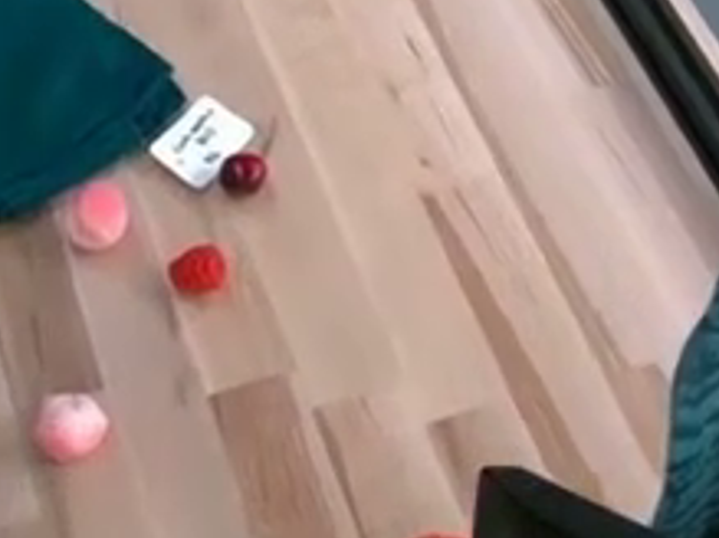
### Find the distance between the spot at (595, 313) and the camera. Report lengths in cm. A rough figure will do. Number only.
54

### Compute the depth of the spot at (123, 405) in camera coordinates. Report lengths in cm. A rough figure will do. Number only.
49

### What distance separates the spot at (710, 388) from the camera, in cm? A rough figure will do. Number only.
32

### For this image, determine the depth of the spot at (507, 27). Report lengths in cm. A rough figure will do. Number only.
61

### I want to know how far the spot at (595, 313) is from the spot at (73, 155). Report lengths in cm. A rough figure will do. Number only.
27

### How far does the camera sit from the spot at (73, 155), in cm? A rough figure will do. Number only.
53

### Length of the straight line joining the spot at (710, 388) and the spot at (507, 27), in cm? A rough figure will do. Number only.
34

